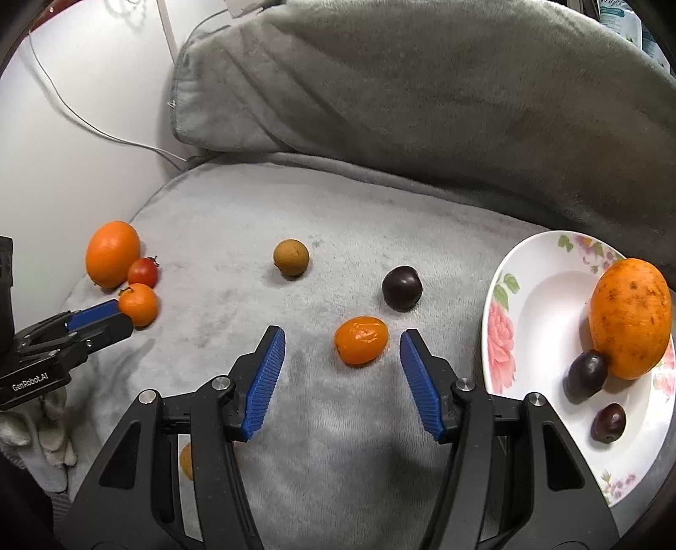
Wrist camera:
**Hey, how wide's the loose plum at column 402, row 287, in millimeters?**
I'd estimate 24 mm.

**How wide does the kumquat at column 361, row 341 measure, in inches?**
Roughly 1.2 in.

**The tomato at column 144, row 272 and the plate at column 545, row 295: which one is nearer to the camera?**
It looks like the plate is nearer.

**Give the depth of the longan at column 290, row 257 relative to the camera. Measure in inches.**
The camera is 6.6 in from the longan at column 290, row 257.

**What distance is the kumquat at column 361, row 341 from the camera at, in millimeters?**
125 mm.

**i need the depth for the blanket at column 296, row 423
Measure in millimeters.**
About 115 mm.

